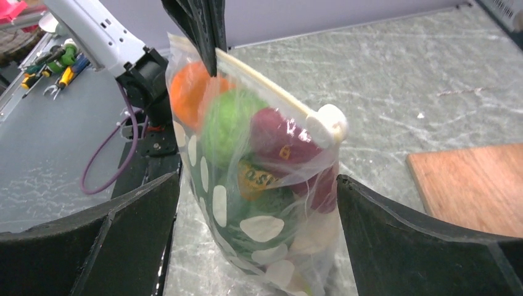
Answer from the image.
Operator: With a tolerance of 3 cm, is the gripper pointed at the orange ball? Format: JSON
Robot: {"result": false}
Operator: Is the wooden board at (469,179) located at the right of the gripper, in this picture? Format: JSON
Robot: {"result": true}
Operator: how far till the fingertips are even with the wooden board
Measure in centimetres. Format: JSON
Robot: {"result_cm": 12.6}
